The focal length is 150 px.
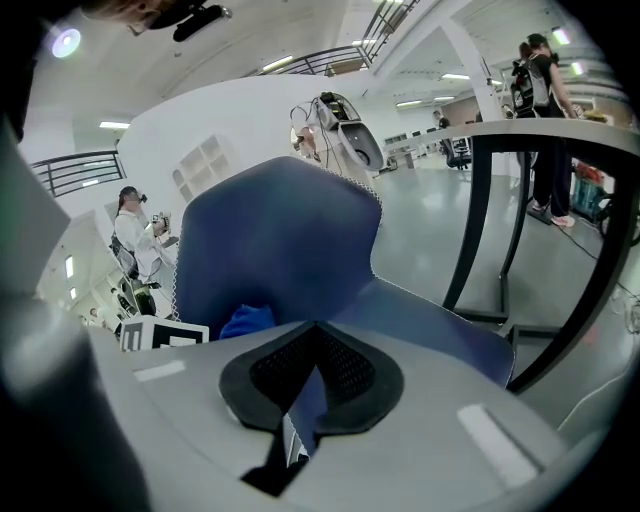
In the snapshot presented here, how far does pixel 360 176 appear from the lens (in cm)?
131.1

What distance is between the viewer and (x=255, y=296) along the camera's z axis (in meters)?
0.281

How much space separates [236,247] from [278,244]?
0.082 m

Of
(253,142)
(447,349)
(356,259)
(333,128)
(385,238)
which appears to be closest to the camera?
(447,349)

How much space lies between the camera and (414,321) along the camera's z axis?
0.268 meters

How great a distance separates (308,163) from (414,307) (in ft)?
1.322

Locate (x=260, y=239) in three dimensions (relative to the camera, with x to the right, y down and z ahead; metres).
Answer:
(-0.116, -0.023, 0.281)

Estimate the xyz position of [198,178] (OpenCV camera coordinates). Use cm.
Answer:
(-173.9, -103.9, 169.2)

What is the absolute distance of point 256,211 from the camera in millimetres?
278

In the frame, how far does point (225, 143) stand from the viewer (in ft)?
5.159

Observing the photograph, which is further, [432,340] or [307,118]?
[307,118]

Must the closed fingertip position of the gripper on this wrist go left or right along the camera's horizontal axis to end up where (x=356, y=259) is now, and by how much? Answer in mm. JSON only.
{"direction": "right", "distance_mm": 95}

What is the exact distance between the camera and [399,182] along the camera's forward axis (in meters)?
2.692

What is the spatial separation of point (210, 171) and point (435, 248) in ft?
8.850

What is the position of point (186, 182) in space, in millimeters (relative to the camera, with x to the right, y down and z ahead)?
(-1914, -984, 1632)

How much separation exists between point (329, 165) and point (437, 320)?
1297 mm

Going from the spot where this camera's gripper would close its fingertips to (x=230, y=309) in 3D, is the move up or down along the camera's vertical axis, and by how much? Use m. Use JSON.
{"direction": "down", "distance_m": 0.062}

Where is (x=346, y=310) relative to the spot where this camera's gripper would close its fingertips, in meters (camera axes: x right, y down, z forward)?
(0.071, 0.093, 0.250)

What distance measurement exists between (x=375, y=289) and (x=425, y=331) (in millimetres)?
161

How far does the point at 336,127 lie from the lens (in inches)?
37.15

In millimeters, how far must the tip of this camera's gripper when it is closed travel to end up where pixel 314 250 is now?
216

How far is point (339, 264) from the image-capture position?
345mm

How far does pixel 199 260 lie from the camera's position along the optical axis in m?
0.241

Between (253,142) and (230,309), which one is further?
(253,142)

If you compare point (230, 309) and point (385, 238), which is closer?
point (230, 309)

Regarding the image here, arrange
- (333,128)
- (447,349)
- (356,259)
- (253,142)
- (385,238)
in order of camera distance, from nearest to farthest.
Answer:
(447,349) → (356,259) → (333,128) → (385,238) → (253,142)

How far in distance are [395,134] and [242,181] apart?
538.4cm
